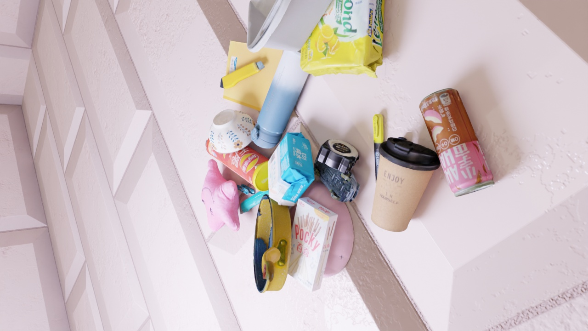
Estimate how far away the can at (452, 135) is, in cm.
59.8
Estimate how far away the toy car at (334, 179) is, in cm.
78.4
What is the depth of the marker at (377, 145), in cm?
72.2
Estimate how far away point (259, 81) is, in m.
0.976
